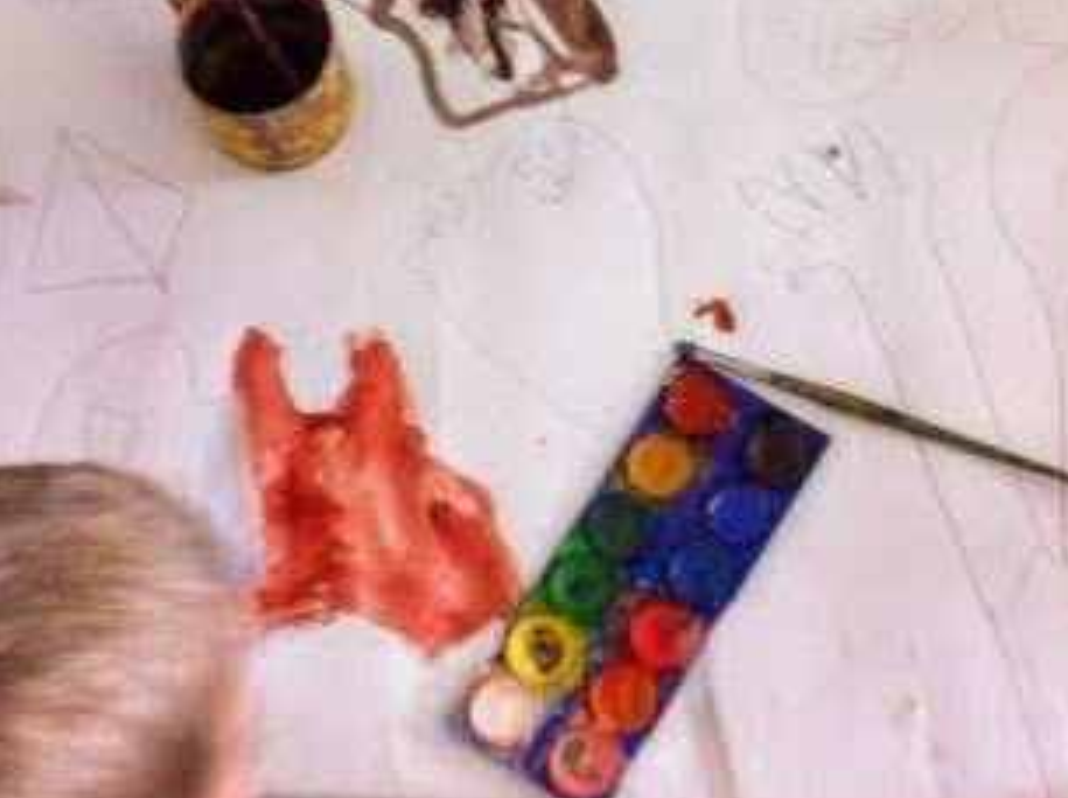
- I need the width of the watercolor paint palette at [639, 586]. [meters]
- Edge to edge, the watercolor paint palette at [639, 586] spans 0.07 m.
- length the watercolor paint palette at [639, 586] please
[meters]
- Based on the photo, the length of the watercolor paint palette at [639, 586] is estimated at 0.19 m.
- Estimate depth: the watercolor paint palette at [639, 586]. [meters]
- The z-distance from the camera to the watercolor paint palette at [639, 586] is 1.36 m.
